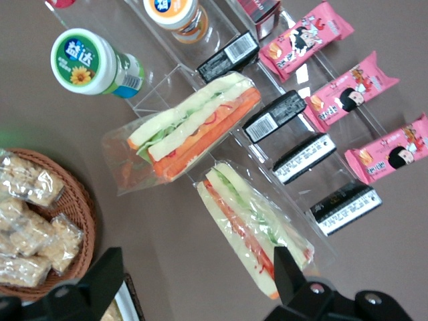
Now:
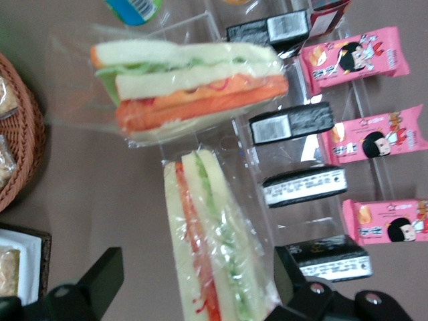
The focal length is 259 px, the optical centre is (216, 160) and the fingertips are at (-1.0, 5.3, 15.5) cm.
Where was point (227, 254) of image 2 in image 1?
[265, 230]
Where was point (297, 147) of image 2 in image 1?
[291, 125]
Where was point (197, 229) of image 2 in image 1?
[238, 221]
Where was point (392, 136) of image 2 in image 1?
[360, 87]
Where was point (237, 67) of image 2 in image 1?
[218, 100]
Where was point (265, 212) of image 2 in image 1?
[283, 190]
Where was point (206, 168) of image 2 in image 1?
[227, 176]
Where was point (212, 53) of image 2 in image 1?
[197, 100]
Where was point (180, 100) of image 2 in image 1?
[191, 143]
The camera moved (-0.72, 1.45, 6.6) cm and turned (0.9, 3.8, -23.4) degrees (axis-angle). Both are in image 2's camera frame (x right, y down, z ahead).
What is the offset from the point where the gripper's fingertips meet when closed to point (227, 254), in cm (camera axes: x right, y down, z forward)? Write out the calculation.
Same point in image 1: (265, 230)
Lens distortion: small
Without the rotation = (265, 230) rotated by (-0.9, -3.8, 23.4) degrees = (216, 244)
Shift in x = 216 - 227 = -11 px
Pixels from centre = 216 - 216 = 0 px
Depth = (focal length * move right - pixels from centre * move ahead) / shift = (259 * (-0.72) - 0 * 6.6) / (-11) = (-186.48 - 0) / (-11) = -186.48 / (-11) = 17.0 cm
Right of the camera = (x - centre x) * depth / focal length = (227 - 216) * 17.0 / 259 = 0.7 cm
Down from the camera = (y - centre y) * depth / focal length = (254 - 160) * 17.0 / 259 = 6.2 cm
From the fingertips = (right, down, depth) - fingertips = (0.7, 6.2, 17.0) - (-1.0, 5.3, 15.5) = (1.7, 0.9, 1.5) cm
Is that point where the fingertips would close? maybe
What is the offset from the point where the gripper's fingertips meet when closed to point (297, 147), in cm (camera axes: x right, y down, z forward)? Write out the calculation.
Same point in image 1: (291, 125)
Lens distortion: small
Without the rotation = (291, 125) rotated by (-0.9, -3.8, 23.4) degrees = (280, 158)
Shift in x = 280 - 297 = -17 px
Pixels from centre = 280 - 216 = 64 px
Depth = (focal length * move right - pixels from centre * move ahead) / shift = (259 * (-0.72) - 64 * 6.6) / (-17) = (-186.48 - 422.4) / (-17) = -608.88 / (-17) = 35.8 cm
Right of the camera = (x - centre x) * depth / focal length = (297 - 216) * 35.8 / 259 = 11.2 cm
Down from the camera = (y - centre y) * depth / focal length = (147 - 160) * 35.8 / 259 = -1.8 cm
From the fingertips = (right, down, depth) - fingertips = (11.2, -1.8, 35.8) - (-1.0, 5.3, 15.5) = (12.2, -7.1, 20.3) cm
Is that point where the fingertips would close? no
